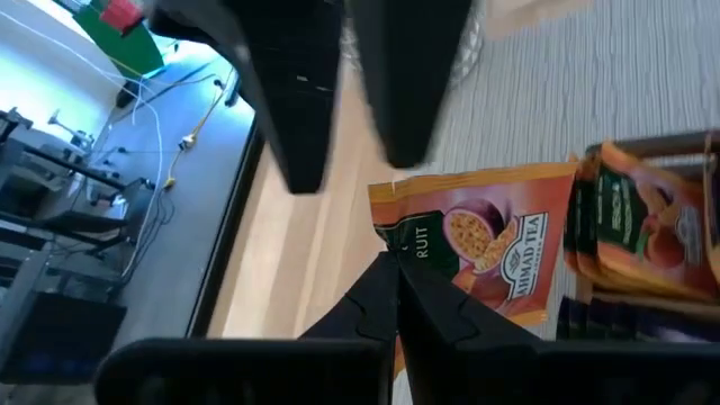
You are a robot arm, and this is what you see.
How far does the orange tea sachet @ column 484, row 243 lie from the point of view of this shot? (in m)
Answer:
0.115 m
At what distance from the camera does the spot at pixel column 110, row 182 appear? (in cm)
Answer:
267.5 cm
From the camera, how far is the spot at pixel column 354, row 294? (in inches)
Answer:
3.0 in
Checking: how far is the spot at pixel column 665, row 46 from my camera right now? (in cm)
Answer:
26.5 cm
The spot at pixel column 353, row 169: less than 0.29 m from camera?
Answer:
No
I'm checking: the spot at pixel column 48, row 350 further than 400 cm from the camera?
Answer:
No
